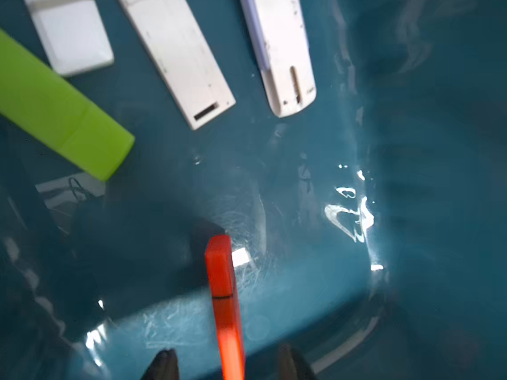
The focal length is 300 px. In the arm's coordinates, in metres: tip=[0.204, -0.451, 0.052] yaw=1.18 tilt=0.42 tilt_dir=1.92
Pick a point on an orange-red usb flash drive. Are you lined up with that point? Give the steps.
Orange-red usb flash drive: at (218, 251)
Spot straight below the gripper: (217, 332)
Gap right in the image ≈ 0.001 m
Gap up in the image ≈ 0.029 m
Image right, in the arm's axes = (cos(yaw), sin(yaw)) = (cos(1.18), sin(1.18)) = (0.381, 0.925)
Image up, in the arm's axes = (-sin(yaw), cos(yaw)) = (-0.925, 0.381)
Move = gap right × image right + gap up × image up = 0.001 × (0.381, 0.925) + 0.029 × (-0.925, 0.381) = (-0.026, 0.012) m
Goal = tip + move = (0.204, -0.451) + (-0.026, 0.012) = (0.178, -0.439) m
Distance to move = √((-0.026)² + 0.012²) = 0.029 m
Lined up (within 0.02 m)? 0.029 ≥ 0.02, so no
